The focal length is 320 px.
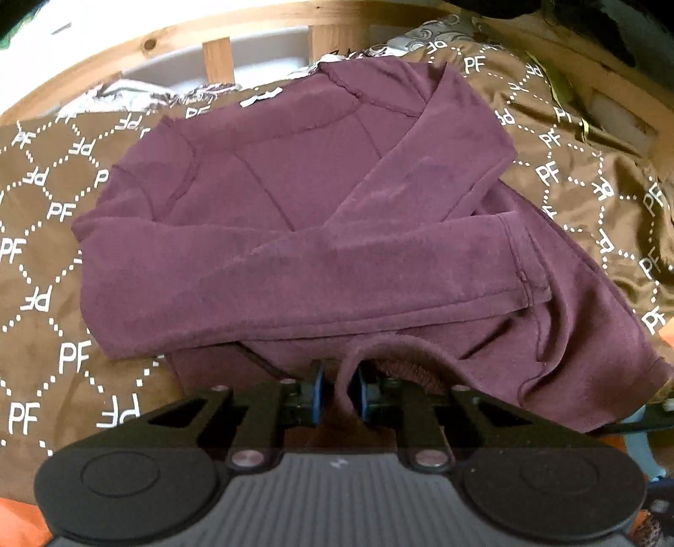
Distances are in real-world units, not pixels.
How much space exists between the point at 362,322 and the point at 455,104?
0.985 ft

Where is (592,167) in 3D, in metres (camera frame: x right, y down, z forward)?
(0.292, -0.145, 0.253)

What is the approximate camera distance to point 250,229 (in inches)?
9.25

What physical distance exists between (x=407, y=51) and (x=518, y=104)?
19.8 centimetres

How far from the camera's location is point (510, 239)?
19.4cm

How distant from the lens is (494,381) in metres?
0.16

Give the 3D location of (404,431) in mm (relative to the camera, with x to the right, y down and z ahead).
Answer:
(16, 35, 72)

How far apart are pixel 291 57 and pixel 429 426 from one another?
0.60 m

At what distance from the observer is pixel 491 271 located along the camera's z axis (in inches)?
7.43

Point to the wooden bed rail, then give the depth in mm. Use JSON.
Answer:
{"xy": [217, 59], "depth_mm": 372}

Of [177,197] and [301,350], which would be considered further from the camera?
[177,197]

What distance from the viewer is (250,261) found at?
0.20m

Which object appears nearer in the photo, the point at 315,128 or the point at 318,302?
the point at 318,302

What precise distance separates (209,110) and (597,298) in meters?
0.45

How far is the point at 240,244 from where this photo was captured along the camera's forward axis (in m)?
0.22

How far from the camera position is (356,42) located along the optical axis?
1.451 feet

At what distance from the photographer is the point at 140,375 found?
171mm

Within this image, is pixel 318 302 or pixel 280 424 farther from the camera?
pixel 318 302

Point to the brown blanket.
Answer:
[51, 261]
